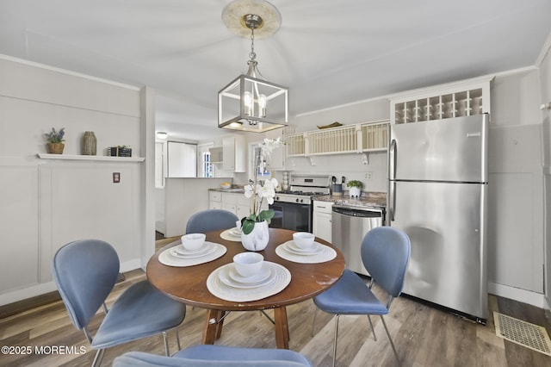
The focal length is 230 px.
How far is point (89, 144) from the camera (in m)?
2.596
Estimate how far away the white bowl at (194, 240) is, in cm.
141.3
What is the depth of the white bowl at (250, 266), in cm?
103.4
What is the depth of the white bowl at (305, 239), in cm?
146.2
